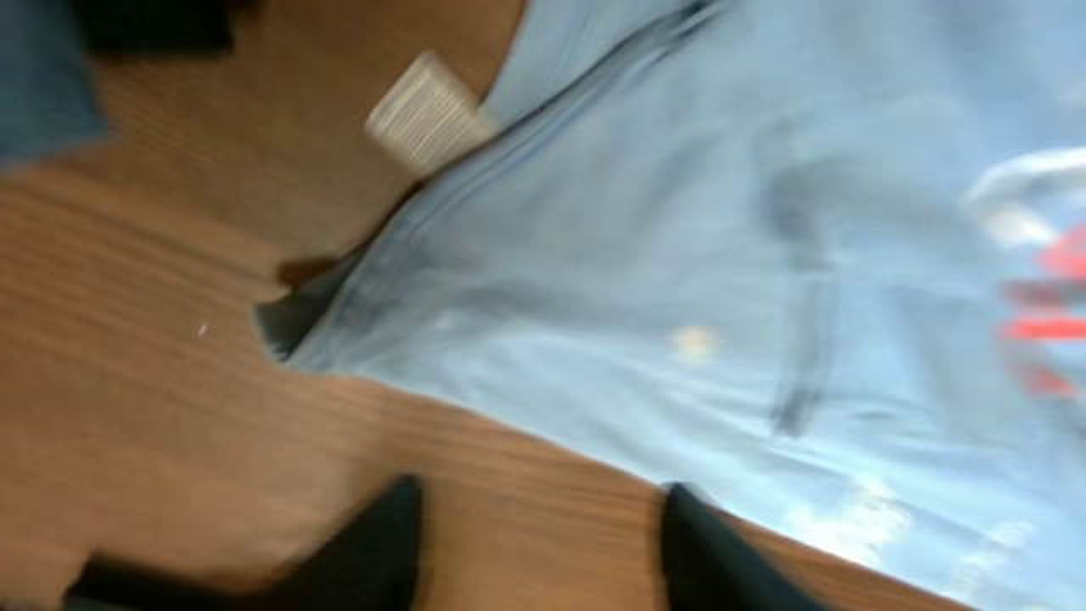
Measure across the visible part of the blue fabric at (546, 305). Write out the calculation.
Physical size: about 25.4 cm
Edges: (272, 305), (1007, 305)
Apparent size = 1007 - 272 = 735 px
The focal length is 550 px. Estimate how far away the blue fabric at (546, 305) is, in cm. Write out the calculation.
Distance from the camera = focal length * physical size / apparent size = 550 * 25.4 / 735 = 19.0 cm
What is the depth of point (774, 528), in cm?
25.4
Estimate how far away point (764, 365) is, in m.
0.20
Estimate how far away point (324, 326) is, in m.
0.19
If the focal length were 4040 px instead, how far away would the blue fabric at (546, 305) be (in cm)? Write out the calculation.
Distance from the camera = focal length * physical size / apparent size = 4040 * 25.4 / 735 = 139.6 cm
